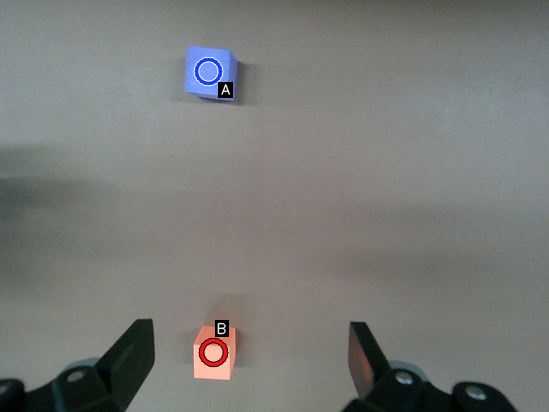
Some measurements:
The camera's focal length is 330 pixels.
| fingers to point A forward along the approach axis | 31.5 centimetres |
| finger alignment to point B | 8.9 centimetres left, then 22.3 centimetres down |
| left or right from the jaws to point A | left |
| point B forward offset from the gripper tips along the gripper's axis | 36.0 centimetres |
